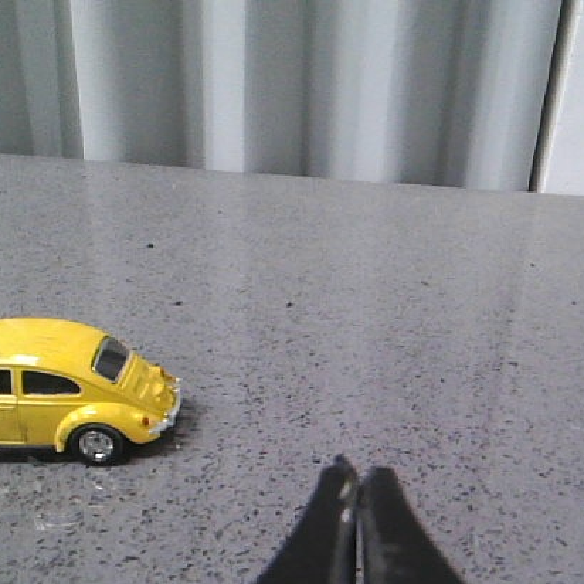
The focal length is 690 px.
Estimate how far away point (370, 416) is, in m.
0.293
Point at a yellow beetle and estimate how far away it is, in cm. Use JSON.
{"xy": [55, 383], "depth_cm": 24.5}
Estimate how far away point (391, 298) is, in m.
0.408
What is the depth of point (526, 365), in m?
0.345
